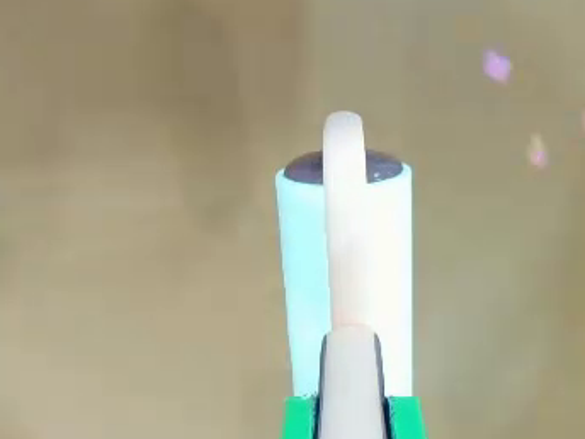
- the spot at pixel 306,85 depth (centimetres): 42.9
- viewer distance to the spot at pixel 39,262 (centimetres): 35.4
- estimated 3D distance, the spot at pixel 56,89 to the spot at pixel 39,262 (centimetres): 10.6
